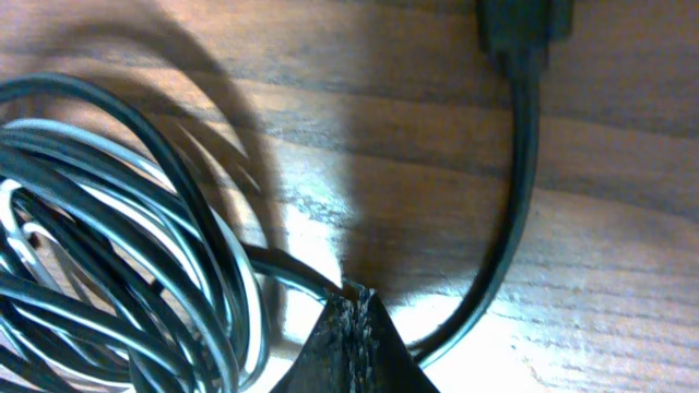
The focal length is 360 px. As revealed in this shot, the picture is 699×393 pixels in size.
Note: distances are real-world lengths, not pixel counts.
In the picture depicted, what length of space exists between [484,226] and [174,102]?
0.275ft

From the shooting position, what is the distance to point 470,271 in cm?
8.7

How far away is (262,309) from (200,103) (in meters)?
0.061

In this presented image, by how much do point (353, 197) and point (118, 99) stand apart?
2.67 inches

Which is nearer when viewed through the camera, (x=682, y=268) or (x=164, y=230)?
(x=682, y=268)

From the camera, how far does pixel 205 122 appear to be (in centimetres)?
9.2

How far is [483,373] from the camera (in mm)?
97

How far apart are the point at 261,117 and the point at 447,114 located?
1.73 inches

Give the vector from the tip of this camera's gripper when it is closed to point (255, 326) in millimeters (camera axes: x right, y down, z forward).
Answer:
(-28, 5, 13)

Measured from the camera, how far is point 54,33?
0.308 ft

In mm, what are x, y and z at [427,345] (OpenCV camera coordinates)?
(23, 42, 98)

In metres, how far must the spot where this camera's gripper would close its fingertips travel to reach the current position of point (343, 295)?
0.008

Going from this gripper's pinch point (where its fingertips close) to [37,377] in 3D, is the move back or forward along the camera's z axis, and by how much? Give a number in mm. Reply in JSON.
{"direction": "forward", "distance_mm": 38}

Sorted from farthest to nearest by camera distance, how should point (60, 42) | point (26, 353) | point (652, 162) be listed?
point (26, 353) → point (60, 42) → point (652, 162)

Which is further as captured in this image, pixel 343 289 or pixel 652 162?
pixel 343 289

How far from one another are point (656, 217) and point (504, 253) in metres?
0.030

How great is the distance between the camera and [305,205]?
0.093 m

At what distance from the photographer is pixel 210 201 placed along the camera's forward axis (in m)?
0.100

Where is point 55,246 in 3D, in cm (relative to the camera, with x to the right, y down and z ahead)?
(-10.0, 1.8, 12.0)

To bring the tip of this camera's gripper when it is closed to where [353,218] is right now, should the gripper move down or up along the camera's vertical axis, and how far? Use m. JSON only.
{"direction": "up", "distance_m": 0.029}

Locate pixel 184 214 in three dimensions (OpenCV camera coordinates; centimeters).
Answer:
(-4.4, 0.5, 9.6)

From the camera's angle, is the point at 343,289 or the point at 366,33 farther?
the point at 343,289

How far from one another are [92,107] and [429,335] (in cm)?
11.3

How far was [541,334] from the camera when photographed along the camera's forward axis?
3.48 inches

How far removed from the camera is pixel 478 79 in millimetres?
72

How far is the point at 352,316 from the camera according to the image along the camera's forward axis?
8.1 centimetres

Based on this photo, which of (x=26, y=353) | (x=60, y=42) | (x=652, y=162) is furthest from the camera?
(x=26, y=353)
